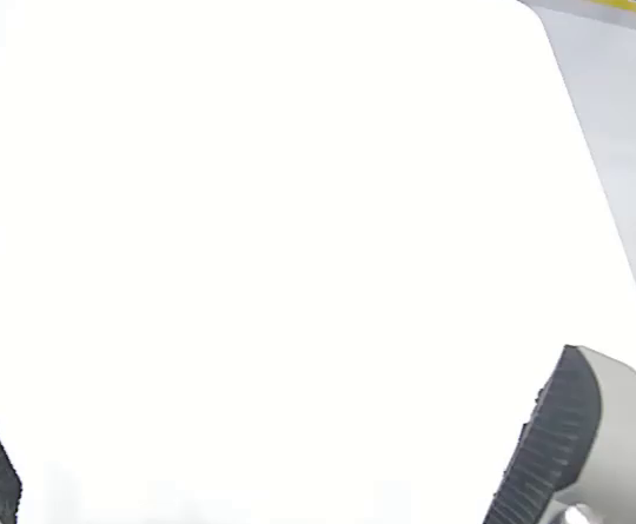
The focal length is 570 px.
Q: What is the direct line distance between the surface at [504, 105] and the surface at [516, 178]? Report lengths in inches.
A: 2.5 in
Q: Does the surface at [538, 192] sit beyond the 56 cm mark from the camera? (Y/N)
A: N
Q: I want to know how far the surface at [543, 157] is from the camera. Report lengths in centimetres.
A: 35.1 cm
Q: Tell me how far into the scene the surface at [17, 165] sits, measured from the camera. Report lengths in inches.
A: 10.9 in
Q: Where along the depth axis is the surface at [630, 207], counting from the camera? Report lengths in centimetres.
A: 136.5 cm
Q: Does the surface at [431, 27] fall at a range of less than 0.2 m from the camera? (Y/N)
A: N
